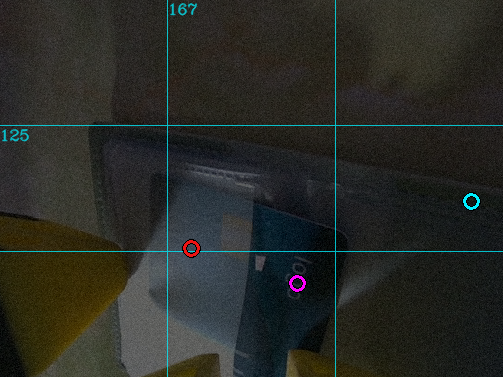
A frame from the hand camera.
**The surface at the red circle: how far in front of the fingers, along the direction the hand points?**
25 millimeters

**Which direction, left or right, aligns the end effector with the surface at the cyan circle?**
right

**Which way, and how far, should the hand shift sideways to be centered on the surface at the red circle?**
left by 18 millimeters

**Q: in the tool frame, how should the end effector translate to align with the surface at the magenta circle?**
right by 10 millimeters, then up by 24 millimeters

